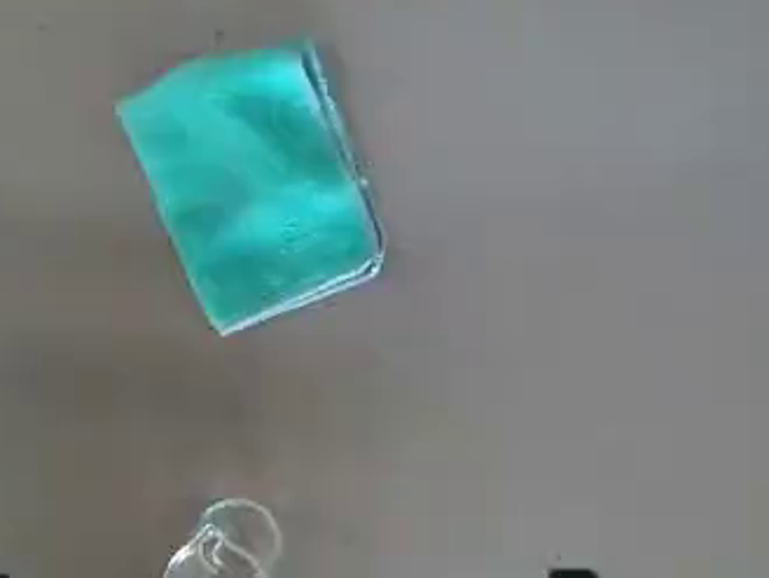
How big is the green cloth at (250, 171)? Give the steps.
Actual size ≈ 15.0 cm
Edge pixels: (207, 57), (302, 306)
Apparent size = √((302 − 207)² + (306 − 57)²) = 267 px
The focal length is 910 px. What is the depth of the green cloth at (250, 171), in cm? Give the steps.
Depth = focal length × actual size / apparent size = 910 × 15.0 / 267 = 51.1 cm
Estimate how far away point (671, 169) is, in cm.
51.2
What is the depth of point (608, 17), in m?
0.504
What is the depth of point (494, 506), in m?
0.542
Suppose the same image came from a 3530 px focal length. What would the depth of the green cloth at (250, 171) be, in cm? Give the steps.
Depth = focal length × actual size / apparent size = 3530 × 15.0 / 267 = 198.3 cm
